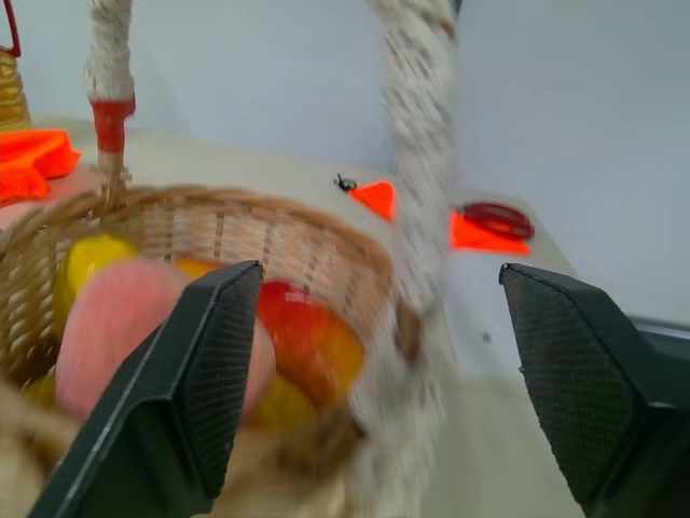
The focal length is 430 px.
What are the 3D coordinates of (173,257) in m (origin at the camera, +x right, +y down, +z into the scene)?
(-0.110, -0.001, 0.281)

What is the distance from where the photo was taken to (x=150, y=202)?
268mm

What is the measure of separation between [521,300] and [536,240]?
51.3cm

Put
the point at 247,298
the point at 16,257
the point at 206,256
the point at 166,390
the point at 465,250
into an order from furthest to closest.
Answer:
the point at 465,250 → the point at 206,256 → the point at 16,257 → the point at 247,298 → the point at 166,390

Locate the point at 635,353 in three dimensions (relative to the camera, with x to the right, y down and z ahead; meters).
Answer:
(0.043, 0.014, 0.062)

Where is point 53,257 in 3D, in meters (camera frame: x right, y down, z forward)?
(-0.151, 0.000, 0.222)

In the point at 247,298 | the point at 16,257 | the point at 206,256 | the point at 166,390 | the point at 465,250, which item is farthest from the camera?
the point at 465,250

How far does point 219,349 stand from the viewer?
0.235 feet

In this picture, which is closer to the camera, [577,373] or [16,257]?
[577,373]

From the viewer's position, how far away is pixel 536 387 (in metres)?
0.086

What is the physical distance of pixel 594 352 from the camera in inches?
2.58

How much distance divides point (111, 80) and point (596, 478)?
23.7cm

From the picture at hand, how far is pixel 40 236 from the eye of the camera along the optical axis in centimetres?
21.7

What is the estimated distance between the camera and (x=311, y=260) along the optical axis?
0.278 metres

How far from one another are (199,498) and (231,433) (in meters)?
0.013

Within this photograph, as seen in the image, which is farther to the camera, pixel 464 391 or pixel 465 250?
pixel 465 250

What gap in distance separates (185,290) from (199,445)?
2.8 cm

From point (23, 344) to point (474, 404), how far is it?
249 millimetres

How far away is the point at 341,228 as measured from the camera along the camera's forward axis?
26.5cm

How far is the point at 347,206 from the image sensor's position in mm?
526

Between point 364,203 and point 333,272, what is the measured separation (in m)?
0.286

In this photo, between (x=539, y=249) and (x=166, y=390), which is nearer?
(x=166, y=390)

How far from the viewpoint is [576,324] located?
71 mm
